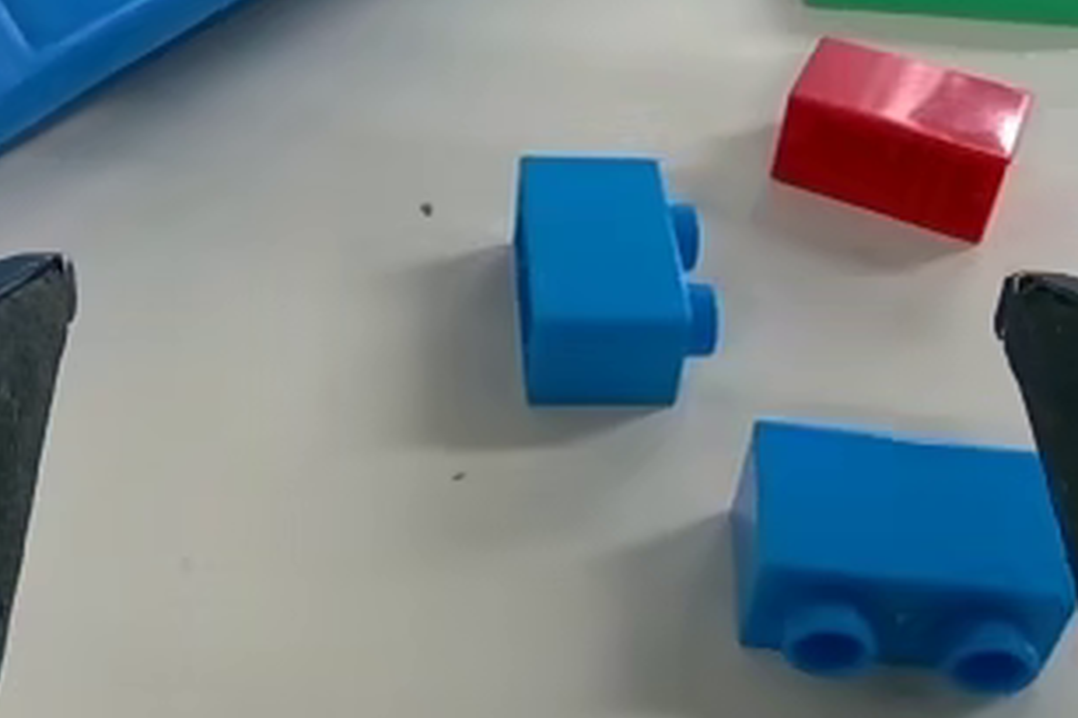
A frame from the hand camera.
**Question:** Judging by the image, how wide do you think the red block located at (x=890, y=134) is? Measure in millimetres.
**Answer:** 31 millimetres

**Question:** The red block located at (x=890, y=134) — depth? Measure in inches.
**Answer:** 7.7 inches

